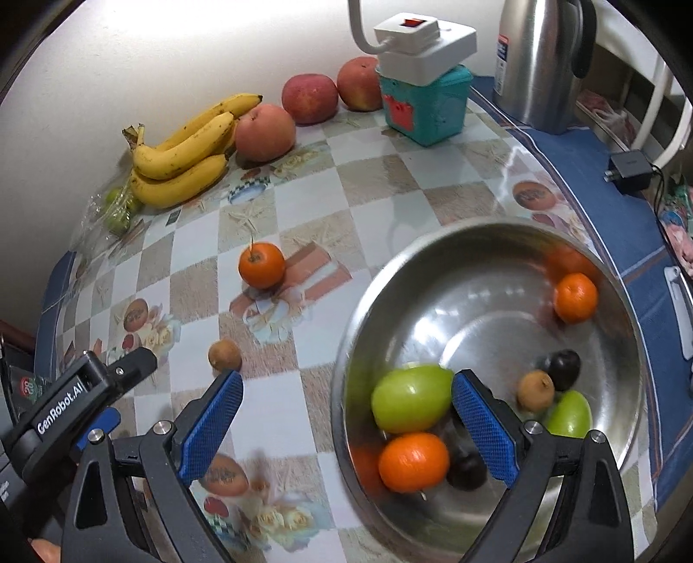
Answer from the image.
[INFO] camera distance the surface at 364,214 minus the surface at 288,474: 6.1 centimetres.
[INFO] the surface at 299,182 or the surface at 471,193 farther away: The surface at 299,182.
[INFO] lens-to-surface at 172,269 distance: 24.0 centimetres.
[INFO] far object the surface at 205,163 vs the surface at 207,305: The surface at 205,163.
[INFO] the surface at 288,474 distance from the surface at 207,305: 15.5 centimetres.
[INFO] d(the surface at 299,182, the surface at 471,193): 16.4 centimetres.
